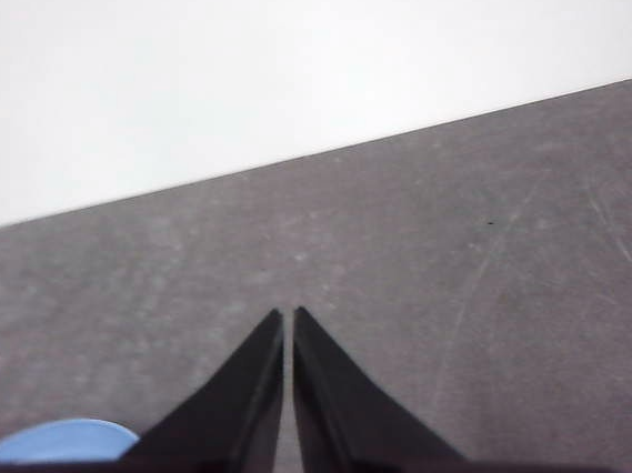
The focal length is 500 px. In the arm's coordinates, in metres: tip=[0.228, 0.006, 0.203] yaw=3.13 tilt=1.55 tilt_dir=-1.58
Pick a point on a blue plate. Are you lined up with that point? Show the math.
Blue plate: at (49, 445)
Spot straight below the gripper: below the picture
Offset right in the picture ≈ -0.217 m
Offset up in the picture ≈ 0.156 m
Picture right, in the arm's axes = (cos(yaw), sin(yaw)) = (cos(3.13), sin(3.13)) = (-1.000, 0.012)
Picture up, in the arm's axes = (-sin(yaw), cos(yaw)) = (-0.012, -1.000)
Move = offset right × picture right + offset up × picture up = -0.217 × (-1.000, 0.012) + 0.156 × (-0.012, -1.000) = (0.215, -0.159) m
Goal = tip + move = (0.228, 0.006) + (0.215, -0.159) = (0.443, -0.153) m
Length of the move = √(0.215² + (-0.159)²) = 0.267 m
Lined up (within 0.02 m)? 0.267 ≥ 0.02, so no
